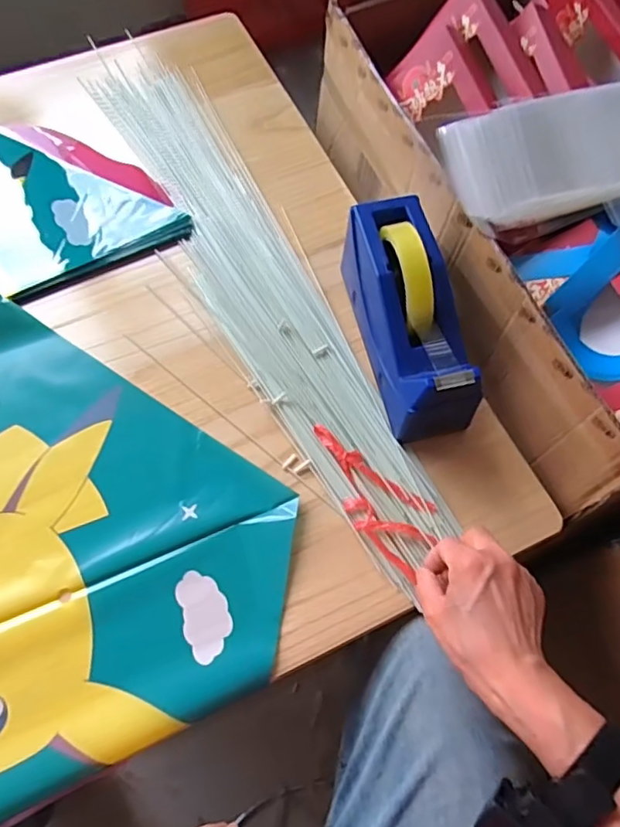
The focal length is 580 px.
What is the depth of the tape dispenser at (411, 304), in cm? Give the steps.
Edge pixels: (372, 202), (446, 433)
Actual size ~ 21.7 cm
Size in pixels = sqrt((446 - 372)**2 + (433 - 202)**2) = 243 px
Distance = focal length * actual size / size in pixels = 580 * 21.7 / 243 = 51.8 cm
